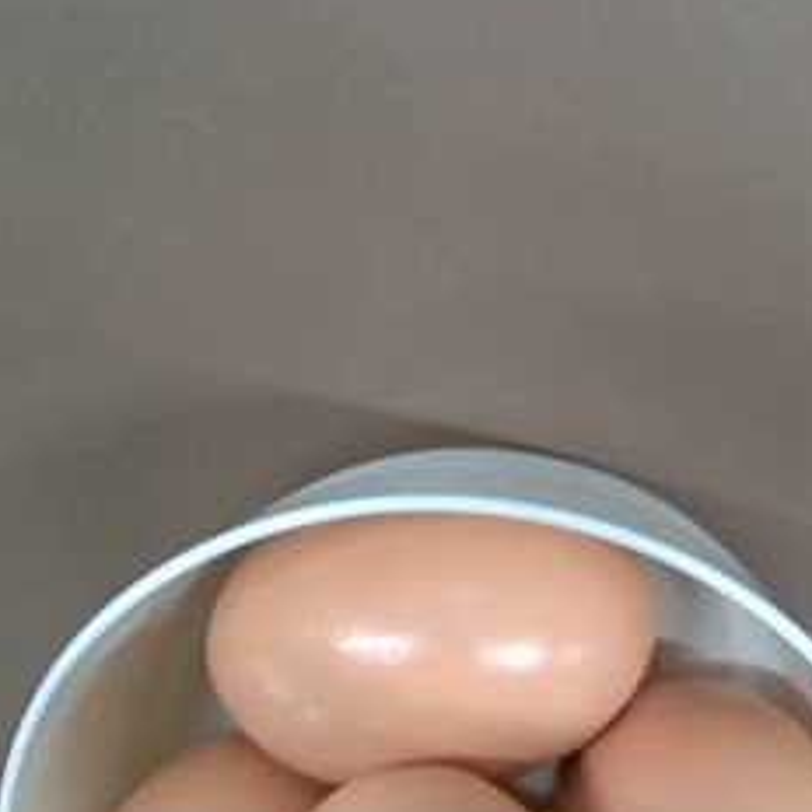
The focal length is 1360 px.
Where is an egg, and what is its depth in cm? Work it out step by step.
Location: (376, 642)
Endpoints: (207, 655), (651, 637)
Apparent span = √((651 - 207)² + (655 - 637)²) = 444 px
Actual span ≈ 5.7 cm
Distance from the camera = focal length × actual span / apparent span = 1360 × 5.7 / 444 = 17.5 cm
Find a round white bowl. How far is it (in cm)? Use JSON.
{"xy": [120, 705], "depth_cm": 18.4}
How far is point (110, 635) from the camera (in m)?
0.17
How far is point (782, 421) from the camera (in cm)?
19.3
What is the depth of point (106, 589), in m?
0.21
